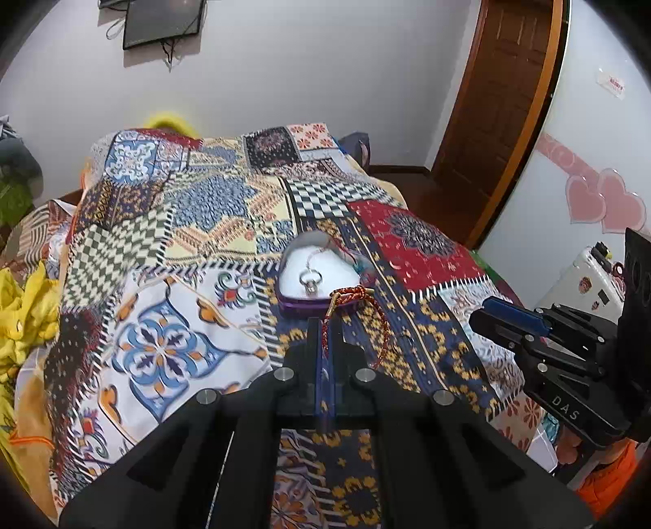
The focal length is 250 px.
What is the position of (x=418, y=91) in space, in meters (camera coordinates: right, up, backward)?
(0.687, 1.280, -1.460)

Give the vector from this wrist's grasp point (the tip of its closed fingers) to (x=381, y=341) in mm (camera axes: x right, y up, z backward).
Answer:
(52, -40, -94)

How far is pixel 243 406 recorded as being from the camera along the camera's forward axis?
0.210 ft

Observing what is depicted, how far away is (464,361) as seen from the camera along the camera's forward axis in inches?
8.19

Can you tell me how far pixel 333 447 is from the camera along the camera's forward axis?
14.8 centimetres

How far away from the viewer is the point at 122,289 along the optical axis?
0.628 feet

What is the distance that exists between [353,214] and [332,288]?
0.530ft

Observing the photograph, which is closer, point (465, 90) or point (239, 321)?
point (239, 321)

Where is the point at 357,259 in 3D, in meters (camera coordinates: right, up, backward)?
(0.033, 0.003, -0.265)

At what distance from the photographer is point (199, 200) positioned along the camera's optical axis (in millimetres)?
315

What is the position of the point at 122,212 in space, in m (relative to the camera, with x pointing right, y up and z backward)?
(-0.384, 0.094, -0.346)

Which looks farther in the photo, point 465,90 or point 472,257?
point 465,90

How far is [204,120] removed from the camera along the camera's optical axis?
107.7cm

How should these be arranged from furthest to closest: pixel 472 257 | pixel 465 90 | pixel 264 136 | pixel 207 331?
1. pixel 465 90
2. pixel 264 136
3. pixel 472 257
4. pixel 207 331

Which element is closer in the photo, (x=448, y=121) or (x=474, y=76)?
(x=474, y=76)

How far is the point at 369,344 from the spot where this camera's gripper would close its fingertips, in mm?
107

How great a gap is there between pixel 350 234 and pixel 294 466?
0.274m

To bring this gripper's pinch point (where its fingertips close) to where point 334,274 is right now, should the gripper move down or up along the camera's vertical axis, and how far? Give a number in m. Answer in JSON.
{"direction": "up", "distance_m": 0.022}

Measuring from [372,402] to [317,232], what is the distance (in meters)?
0.228

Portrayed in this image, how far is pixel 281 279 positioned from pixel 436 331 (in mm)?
164

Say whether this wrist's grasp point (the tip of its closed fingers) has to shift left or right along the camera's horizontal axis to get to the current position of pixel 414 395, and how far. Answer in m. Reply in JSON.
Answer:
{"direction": "right", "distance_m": 0.029}

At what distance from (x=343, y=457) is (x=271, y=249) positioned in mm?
235

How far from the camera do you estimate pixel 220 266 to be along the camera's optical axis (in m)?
0.253

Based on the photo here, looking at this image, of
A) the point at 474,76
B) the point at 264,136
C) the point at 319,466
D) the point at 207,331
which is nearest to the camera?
the point at 319,466

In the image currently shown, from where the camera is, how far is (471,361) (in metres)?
0.208

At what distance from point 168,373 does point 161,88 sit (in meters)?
1.376

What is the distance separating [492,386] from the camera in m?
0.188
